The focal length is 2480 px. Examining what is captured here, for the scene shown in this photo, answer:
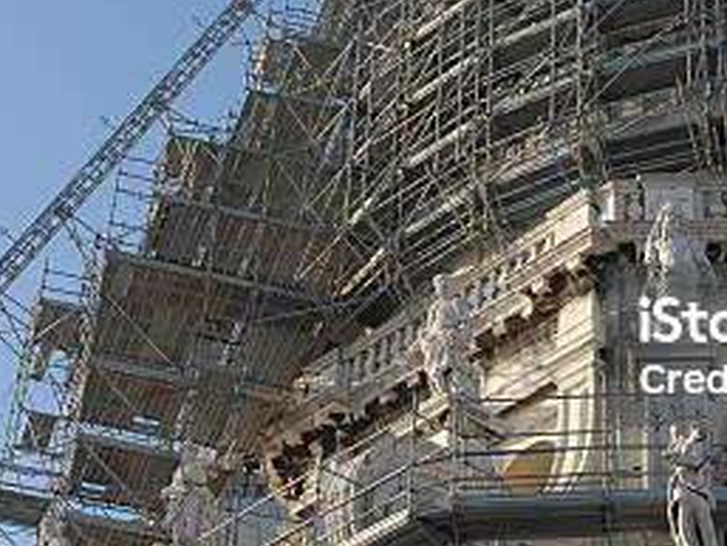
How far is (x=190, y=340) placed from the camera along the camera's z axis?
5666cm

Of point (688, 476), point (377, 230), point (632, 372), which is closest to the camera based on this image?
point (688, 476)

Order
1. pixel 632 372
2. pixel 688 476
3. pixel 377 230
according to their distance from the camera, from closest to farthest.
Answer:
pixel 688 476
pixel 632 372
pixel 377 230

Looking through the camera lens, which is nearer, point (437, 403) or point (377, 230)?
point (437, 403)

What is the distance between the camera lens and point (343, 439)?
49.4 meters

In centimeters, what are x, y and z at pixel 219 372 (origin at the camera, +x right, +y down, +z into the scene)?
(-311, 213, 5381)

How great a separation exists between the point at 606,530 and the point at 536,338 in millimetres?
7216

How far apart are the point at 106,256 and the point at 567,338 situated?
1489 cm

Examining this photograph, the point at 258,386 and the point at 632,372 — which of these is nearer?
the point at 632,372

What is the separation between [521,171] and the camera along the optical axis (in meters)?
49.2

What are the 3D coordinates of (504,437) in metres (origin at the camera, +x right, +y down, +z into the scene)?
(2.45, 2.84, 42.97)

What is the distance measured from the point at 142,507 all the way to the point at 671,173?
16888mm

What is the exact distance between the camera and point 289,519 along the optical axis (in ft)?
164

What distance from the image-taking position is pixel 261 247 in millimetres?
56121

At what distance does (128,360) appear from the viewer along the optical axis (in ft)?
187

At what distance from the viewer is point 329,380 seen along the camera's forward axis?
5025cm

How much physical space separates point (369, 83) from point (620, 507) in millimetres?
21958

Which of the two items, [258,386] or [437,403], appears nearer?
[437,403]

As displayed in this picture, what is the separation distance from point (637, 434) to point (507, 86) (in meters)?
13.0

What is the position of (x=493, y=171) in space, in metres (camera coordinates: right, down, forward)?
(2.62, -2.05, 49.87)

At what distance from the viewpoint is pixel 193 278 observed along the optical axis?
55769 mm

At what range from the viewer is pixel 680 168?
157ft

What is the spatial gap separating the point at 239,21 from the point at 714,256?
3687 cm
